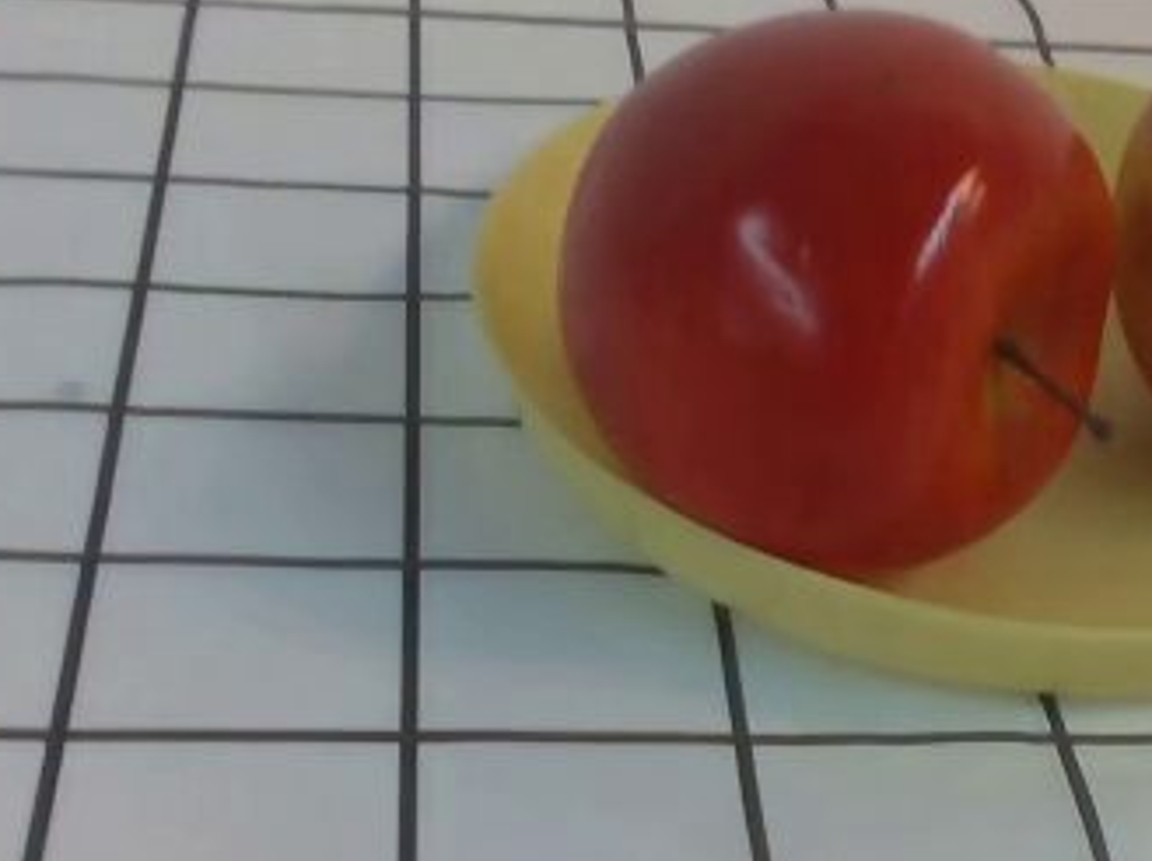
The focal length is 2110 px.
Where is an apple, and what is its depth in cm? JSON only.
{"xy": [842, 204], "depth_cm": 28.7}
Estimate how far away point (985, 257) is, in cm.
29.0
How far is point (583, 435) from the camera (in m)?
0.345
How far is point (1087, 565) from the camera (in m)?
0.345
